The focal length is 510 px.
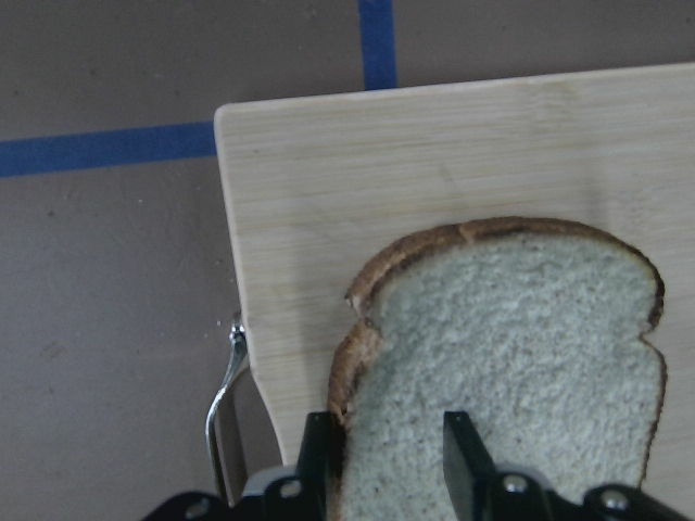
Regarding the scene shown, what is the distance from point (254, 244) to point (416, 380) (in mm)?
61

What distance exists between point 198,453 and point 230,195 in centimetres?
9.2

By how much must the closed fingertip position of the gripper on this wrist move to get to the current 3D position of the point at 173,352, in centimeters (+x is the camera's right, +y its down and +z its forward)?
(-6.9, -2.8, 0.3)

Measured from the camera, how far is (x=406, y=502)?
15.8 cm

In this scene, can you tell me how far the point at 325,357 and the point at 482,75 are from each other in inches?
3.87

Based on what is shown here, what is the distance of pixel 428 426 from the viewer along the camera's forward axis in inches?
6.00

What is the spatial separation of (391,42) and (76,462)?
16.9 cm

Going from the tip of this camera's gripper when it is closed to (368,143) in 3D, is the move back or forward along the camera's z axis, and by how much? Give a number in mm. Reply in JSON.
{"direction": "back", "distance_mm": 19}

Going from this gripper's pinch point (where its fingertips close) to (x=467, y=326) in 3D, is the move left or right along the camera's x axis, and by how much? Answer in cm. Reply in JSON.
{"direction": "right", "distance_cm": 2.2}

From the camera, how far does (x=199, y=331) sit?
6.40 inches

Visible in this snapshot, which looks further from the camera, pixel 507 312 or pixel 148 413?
pixel 148 413

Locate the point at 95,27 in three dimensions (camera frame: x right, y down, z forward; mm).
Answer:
(-69, -63, 137)

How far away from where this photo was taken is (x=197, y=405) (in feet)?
0.554

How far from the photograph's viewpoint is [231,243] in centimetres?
15.7

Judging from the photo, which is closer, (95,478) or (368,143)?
(368,143)

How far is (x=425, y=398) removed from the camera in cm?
15.0

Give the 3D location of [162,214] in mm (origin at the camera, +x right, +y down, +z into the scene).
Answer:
(-56, -14, 152)

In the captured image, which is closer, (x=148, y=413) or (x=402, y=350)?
(x=402, y=350)

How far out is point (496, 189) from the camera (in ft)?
0.490

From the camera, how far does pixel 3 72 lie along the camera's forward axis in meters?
0.137

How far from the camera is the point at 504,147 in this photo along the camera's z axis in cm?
14.6

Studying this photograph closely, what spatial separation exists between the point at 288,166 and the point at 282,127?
0.011m

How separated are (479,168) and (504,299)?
1.51 inches

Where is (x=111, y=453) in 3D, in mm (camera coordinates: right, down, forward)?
(-80, 65, 169)

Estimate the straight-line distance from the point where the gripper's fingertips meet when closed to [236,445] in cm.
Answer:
5.3
